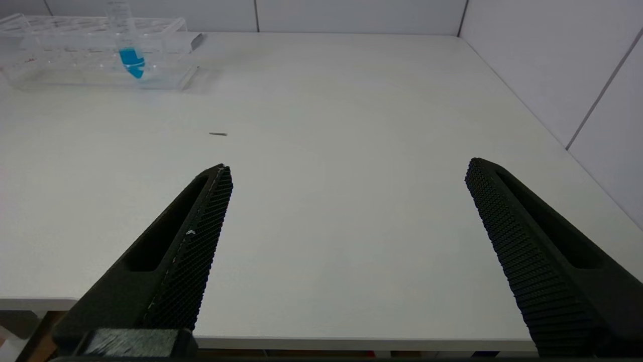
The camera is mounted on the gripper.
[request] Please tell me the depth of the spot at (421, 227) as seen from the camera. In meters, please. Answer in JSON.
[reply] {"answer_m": 0.297}
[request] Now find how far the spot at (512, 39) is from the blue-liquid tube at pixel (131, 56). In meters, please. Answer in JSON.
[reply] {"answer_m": 0.553}
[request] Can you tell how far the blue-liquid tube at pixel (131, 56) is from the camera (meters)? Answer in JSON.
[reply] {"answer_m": 0.449}
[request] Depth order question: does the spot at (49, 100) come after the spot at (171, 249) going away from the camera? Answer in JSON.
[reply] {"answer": true}
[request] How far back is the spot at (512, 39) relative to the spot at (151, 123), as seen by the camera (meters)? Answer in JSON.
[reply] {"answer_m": 0.074}
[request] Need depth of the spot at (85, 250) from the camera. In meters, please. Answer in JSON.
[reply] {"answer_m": 0.278}
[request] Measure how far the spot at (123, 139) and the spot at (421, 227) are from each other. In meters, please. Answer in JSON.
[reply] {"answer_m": 0.356}
